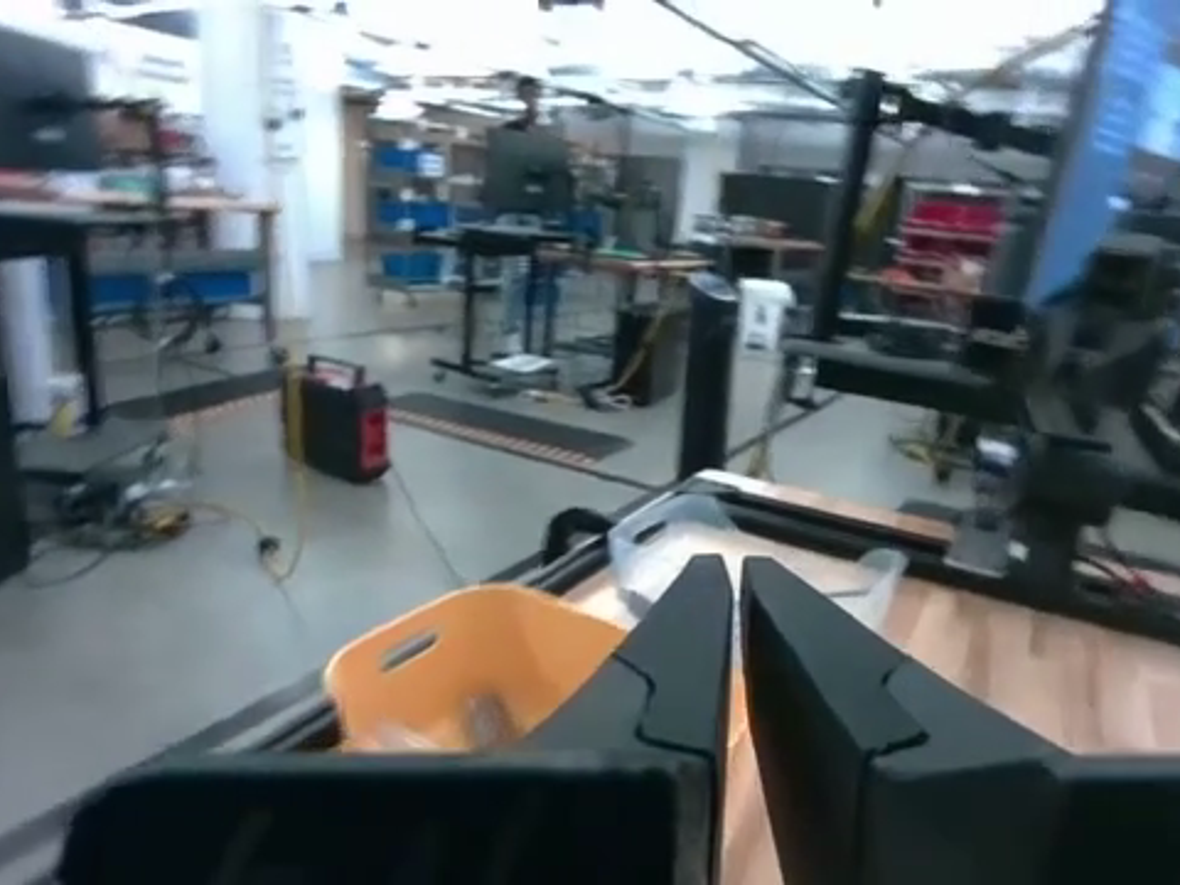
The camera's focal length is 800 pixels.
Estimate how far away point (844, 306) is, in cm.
136.4
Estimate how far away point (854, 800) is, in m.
0.062
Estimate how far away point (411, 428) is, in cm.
387.2
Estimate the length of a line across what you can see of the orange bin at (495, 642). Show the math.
True size ≈ 15.7 cm
Edge pixels: (336, 708), (617, 624)
Size in pixels = √((617 − 336)² + (708 − 624)²) = 293 px
